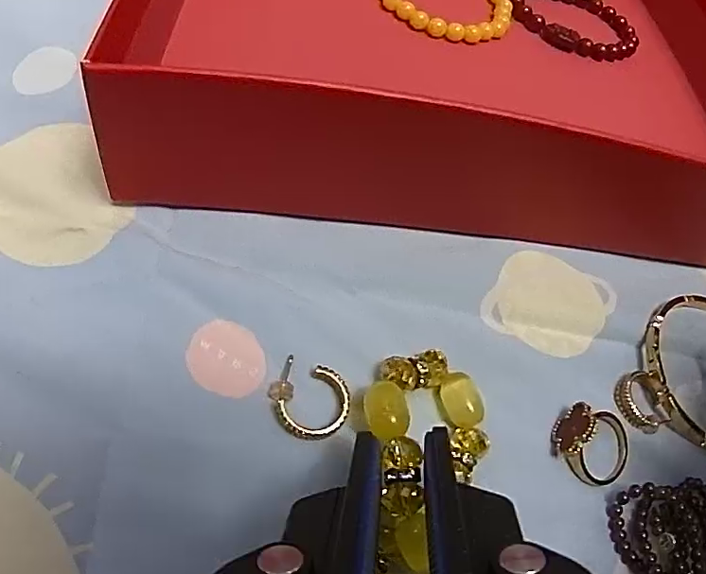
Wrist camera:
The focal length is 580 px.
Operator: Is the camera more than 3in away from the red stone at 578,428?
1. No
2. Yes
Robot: 2.
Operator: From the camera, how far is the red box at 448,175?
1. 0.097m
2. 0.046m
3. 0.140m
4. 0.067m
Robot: 3.
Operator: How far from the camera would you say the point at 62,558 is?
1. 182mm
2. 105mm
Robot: 2.
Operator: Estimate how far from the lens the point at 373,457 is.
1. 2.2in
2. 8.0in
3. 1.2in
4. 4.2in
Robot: 4.
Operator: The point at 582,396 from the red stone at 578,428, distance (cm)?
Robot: 1.3cm
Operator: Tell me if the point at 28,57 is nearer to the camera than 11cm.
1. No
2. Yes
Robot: 1.
